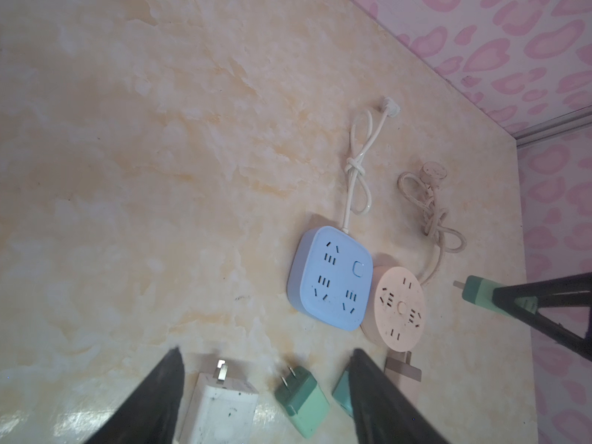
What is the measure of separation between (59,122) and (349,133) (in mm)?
344

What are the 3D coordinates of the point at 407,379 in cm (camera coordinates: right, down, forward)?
(13.9, 18.8, 33.8)

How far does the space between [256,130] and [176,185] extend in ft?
0.380

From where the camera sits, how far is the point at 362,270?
31.5 cm

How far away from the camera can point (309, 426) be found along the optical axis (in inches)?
9.99

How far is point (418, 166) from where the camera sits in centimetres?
46.8

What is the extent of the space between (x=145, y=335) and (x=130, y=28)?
11.03 inches

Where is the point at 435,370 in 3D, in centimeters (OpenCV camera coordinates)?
(20.9, 21.3, 41.3)

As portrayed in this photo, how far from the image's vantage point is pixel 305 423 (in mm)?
251

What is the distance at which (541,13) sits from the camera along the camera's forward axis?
0.480 metres

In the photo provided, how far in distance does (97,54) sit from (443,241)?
1.683ft

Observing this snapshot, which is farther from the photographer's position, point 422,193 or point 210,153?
point 422,193

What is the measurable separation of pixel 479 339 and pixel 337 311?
36.2cm

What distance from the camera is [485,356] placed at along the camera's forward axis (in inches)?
19.48

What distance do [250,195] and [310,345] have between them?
178 mm

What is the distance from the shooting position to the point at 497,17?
1.596 ft

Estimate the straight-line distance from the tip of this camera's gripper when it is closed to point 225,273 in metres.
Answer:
0.169

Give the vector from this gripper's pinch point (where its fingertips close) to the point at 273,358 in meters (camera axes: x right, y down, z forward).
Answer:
(-0.013, 0.088, 0.175)

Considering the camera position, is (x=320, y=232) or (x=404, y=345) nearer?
(x=320, y=232)

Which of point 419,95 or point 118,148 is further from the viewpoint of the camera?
point 419,95

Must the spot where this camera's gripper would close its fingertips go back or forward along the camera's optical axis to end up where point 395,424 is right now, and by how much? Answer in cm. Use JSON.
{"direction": "back", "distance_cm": 2.7}

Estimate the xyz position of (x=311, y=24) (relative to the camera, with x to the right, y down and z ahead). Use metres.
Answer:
(0.020, -0.273, 0.374)

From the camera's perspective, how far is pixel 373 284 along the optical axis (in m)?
0.333

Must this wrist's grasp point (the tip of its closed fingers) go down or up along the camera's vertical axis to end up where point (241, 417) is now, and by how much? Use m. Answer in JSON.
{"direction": "down", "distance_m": 0.109}

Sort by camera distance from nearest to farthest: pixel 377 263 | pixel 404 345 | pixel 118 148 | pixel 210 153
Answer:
pixel 118 148 → pixel 210 153 → pixel 404 345 → pixel 377 263

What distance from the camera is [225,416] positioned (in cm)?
20.4

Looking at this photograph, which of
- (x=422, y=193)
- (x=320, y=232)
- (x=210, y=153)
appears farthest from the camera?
(x=422, y=193)
